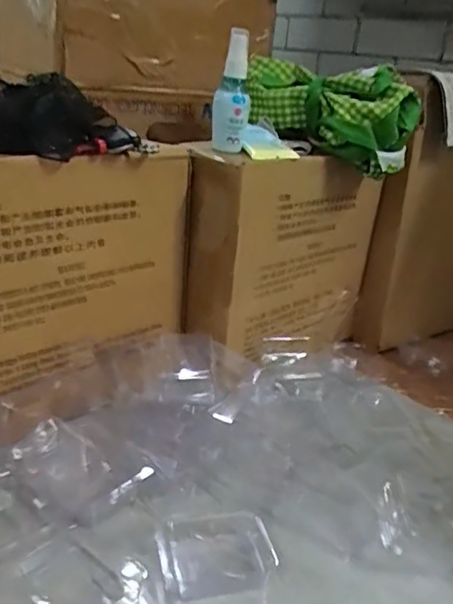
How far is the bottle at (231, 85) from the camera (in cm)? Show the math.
Edge pixels: (242, 28), (224, 152)
Actual size: about 13.2 cm
Size in the image = sqrt((242 - 224)^2 + (152 - 28)^2) = 125 px
Focal length: about 570 px
Distance = focal length * actual size / size in the image = 570 * 13.2 / 125 = 60.2 cm
